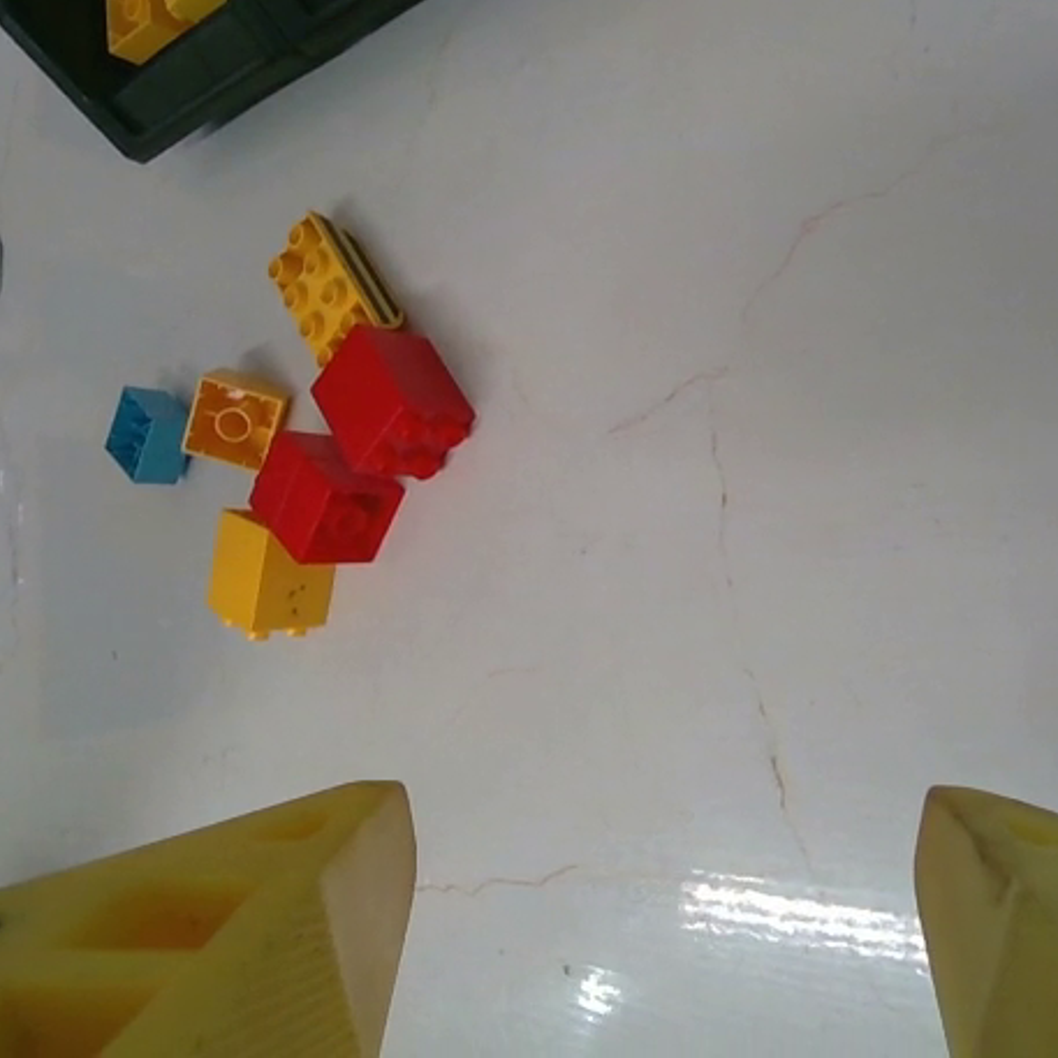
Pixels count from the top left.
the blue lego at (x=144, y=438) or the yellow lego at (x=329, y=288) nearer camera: yellow lego
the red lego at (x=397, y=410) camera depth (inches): 11
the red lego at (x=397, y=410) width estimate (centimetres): 4
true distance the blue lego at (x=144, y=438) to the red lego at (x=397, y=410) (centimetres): 19
